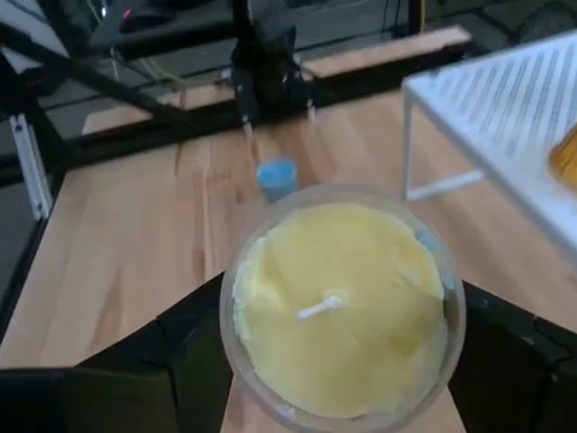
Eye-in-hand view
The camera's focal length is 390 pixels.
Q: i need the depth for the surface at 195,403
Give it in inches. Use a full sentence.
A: The estimated depth of the surface at 195,403 from the camera is 2.7 in.
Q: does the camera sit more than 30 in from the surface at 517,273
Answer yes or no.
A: No.
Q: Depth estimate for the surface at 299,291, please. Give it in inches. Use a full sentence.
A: The z-distance from the camera to the surface at 299,291 is 3.2 in.
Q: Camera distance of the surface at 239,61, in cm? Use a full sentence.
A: Looking through the camera, the surface at 239,61 is about 59.3 cm away.
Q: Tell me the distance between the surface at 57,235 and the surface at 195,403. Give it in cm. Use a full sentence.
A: The 3D distance between the surface at 57,235 and the surface at 195,403 comes to 56.0 cm.
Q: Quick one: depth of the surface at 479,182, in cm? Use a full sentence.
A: In camera coordinates, the surface at 479,182 has a depth of 47.2 cm.
